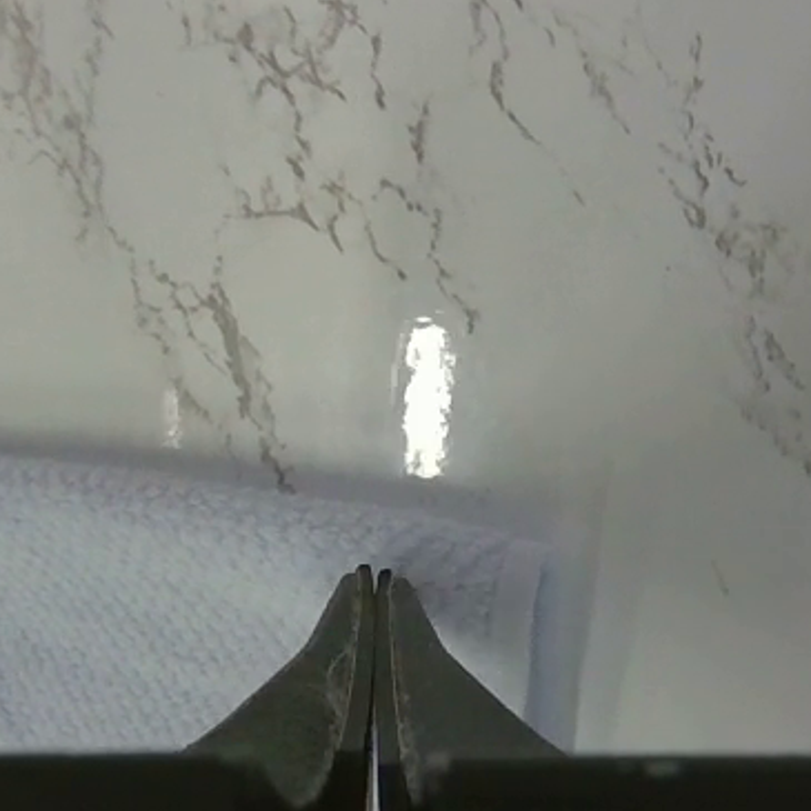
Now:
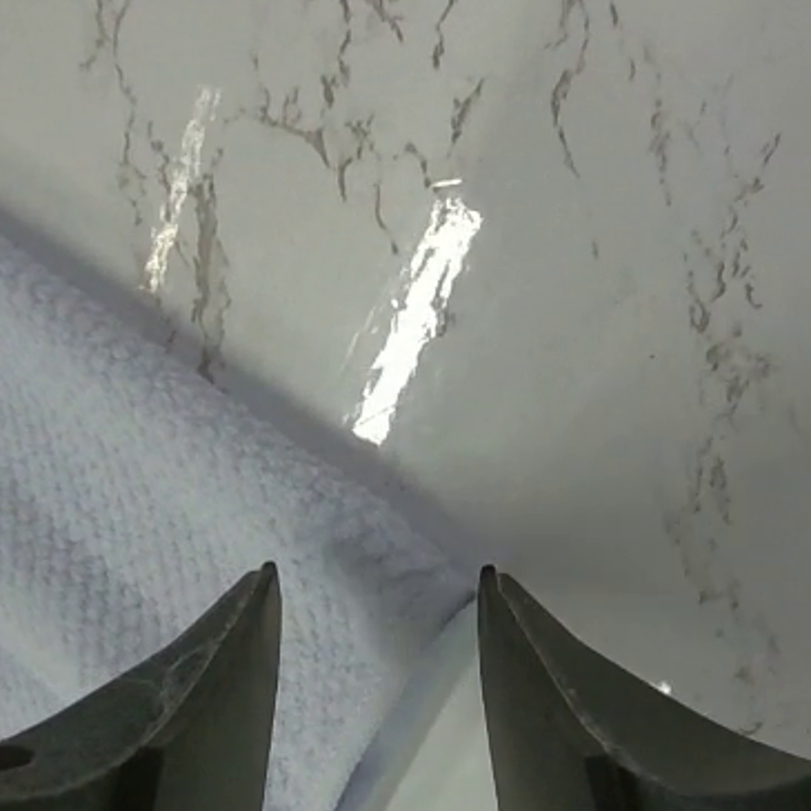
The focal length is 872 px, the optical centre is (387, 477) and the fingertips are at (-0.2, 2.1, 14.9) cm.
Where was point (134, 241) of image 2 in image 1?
[167, 369]
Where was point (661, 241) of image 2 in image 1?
[634, 165]
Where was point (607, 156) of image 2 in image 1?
[558, 115]
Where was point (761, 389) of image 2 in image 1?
[778, 254]
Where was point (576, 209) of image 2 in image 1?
[549, 171]
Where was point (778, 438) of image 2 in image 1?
out of view
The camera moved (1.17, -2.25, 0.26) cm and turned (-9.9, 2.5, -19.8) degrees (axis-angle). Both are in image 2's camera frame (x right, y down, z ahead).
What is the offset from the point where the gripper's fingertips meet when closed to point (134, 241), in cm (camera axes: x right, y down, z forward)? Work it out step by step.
In image 1: (167, 369)
Lens distortion: small
Corrected for the turn = (167, 369) rotated by (9.9, -2.5, 19.8) degrees = (195, 132)
Disparity in y = 132 - 241 = -109 px
Pixels from centre = 132 - 477 = -345 px
Depth = (focal length * move down - pixels from centre * move ahead) / disparity = (872 * (-2.25) - (-345) * 0.26) / (-109) = (-1962 - (-89.7)) / (-109) = -1872.3 / (-109) = 17.2 cm
Right of the camera = (x - centre x) * depth / focal length = (134 - 387) * 17.2 / 872 = -5.0 cm
Down from the camera = (y - centre y) * depth / focal length = (241 - 477) * 17.2 / 872 = -4.7 cm
Offset = (right, down, depth) - fingertips = (-5.0, -4.7, 17.2) - (-0.2, 2.1, 14.9) = (-4.8, -6.8, 2.3) cm
Would closing now pinch that exact spot? no
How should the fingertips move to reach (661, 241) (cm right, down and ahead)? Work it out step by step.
In image 1: (634, 165)
Lens distortion: small
Corrected for the turn = (634, 165) rotated by (9.9, -2.5, 19.8) degrees = (732, 97)
Disparity in y = 97 - 241 = -144 px
Pixels from centre = 97 - 477 = -380 px
Depth = (focal length * move down - pixels from centre * move ahead) / disparity = (872 * (-2.25) - (-380) * 0.26) / (-144) = (-1962 - (-98.8)) / (-144) = -1863.2 / (-144) = 12.9 cm
Right of the camera = (x - centre x) * depth / focal length = (661 - 387) * 12.9 / 872 = 4.1 cm
Down from the camera = (y - centre y) * depth / focal length = (241 - 477) * 12.9 / 872 = -3.5 cm
Offset = (right, down, depth) - fingertips = (4.1, -3.5, 12.9) - (-0.2, 2.1, 14.9) = (4.3, -5.6, -2.0) cm
Would closing now pinch that exact spot? no
